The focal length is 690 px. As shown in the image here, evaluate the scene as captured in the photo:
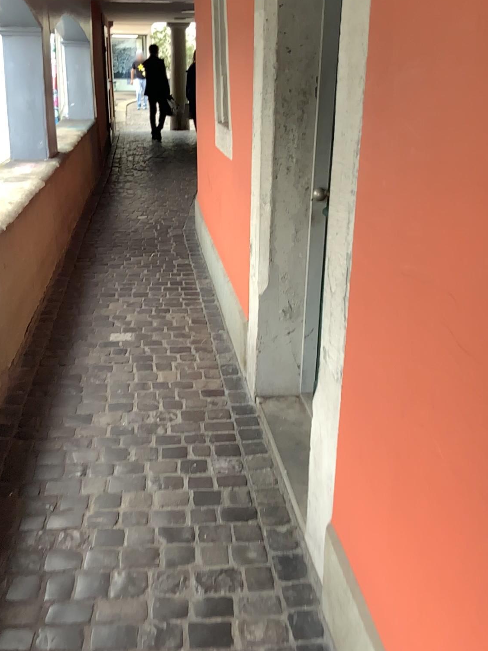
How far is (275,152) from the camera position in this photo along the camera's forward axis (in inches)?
96.7

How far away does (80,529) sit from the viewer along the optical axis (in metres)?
2.05

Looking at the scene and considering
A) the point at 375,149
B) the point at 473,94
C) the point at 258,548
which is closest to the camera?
the point at 473,94

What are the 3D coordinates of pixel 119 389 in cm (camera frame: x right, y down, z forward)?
(-53, 27, 290)

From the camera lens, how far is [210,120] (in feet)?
12.3

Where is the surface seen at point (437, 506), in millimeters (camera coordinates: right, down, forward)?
(297, 278, 1068)

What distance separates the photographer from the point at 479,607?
94 centimetres

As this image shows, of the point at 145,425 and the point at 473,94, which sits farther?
the point at 145,425

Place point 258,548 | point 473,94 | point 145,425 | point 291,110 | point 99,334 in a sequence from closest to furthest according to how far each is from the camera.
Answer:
point 473,94, point 258,548, point 291,110, point 145,425, point 99,334

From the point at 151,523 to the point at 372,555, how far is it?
885 millimetres

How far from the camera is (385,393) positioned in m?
1.29

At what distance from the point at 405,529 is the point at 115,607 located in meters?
0.90

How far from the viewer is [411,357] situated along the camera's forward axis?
1.15 metres

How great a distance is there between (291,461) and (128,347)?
47.4 inches

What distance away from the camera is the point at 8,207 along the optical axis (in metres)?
3.29

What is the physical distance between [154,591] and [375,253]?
1098 mm

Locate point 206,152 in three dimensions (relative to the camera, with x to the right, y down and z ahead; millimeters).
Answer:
(-210, -971, 3881)

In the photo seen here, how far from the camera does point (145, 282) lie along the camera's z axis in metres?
4.24

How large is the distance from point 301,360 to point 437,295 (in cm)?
169

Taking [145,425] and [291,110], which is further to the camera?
[145,425]

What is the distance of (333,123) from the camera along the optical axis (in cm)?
227

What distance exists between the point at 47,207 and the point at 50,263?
34 cm

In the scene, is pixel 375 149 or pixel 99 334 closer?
pixel 375 149
